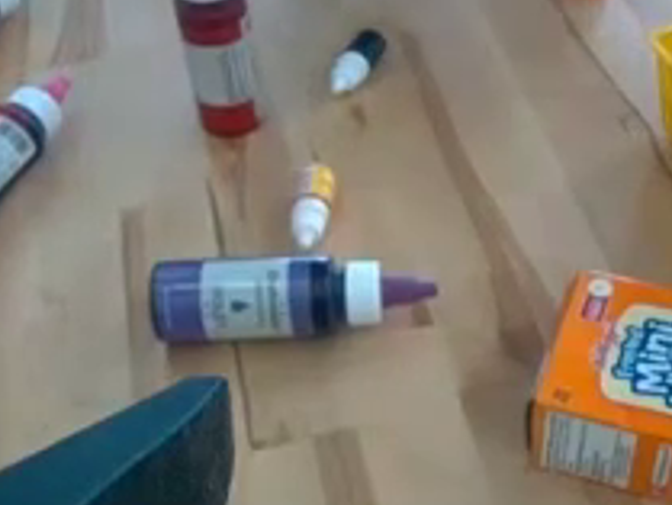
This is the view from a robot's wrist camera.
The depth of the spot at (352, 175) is 54.1 cm.
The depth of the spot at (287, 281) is 44.8 cm.
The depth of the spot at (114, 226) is 52.9 cm.
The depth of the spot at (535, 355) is 45.0 cm.
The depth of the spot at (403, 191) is 52.8 cm.
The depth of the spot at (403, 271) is 49.2 cm.
